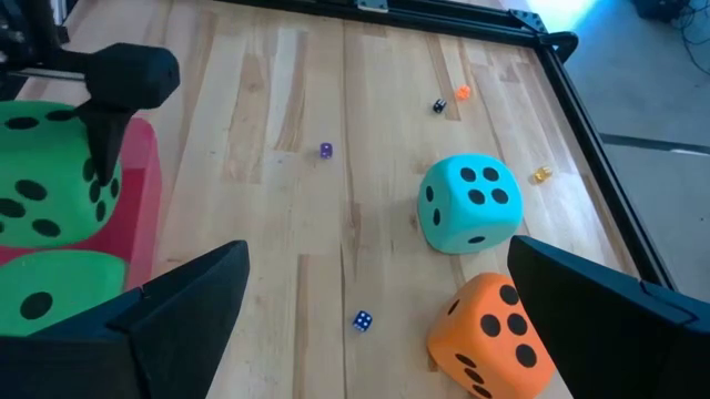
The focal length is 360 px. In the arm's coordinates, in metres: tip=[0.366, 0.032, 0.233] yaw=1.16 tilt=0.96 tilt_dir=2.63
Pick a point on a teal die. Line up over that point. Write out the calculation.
Teal die: at (469, 190)
Going straight down, the gripper lands at: (328, 376)
Error right in the image ≈ 0.123 m
Error up in the image ≈ 0.153 m
Image right, in the arm's axes = (cos(yaw), sin(yaw)) = (cos(1.16), sin(1.16)) = (0.399, 0.917)
Image up, in the arm's axes = (-sin(yaw), cos(yaw)) = (-0.917, 0.399)
Move = error right * image right + error up * image up = 0.123 * (0.399, 0.917) + 0.153 * (-0.917, 0.399) = (-0.091, 0.174) m
New position = tip + move = (0.366, 0.032) + (-0.091, 0.174) = (0.275, 0.206) m
Distance to move = sqrt((-0.091)^2 + 0.174^2) = 0.196 m
Lined up before the move (within 0.02 m)? 0.196 >= 0.02, so no
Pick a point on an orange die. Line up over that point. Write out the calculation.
Orange die: at (486, 349)
Going straight down, the gripper lands at: (328, 376)
Error right in the image ≈ 0.111 m
Error up in the image ≈ 0.010 m
Image right, in the arm's axes = (cos(yaw), sin(yaw)) = (cos(1.16), sin(1.16)) = (0.399, 0.917)
Image up, in the arm's axes = (-sin(yaw), cos(yaw)) = (-0.917, 0.399)
Move = error right * image right + error up * image up = 0.111 * (0.399, 0.917) + 0.010 * (-0.917, 0.399) = (0.035, 0.106) m
New position = tip + move = (0.366, 0.032) + (0.035, 0.106) = (0.401, 0.138) m
Distance to move = sqrt(0.035^2 + 0.106^2) = 0.112 m
Lined up before the move (within 0.02 m)? 0.112 >= 0.02, so no
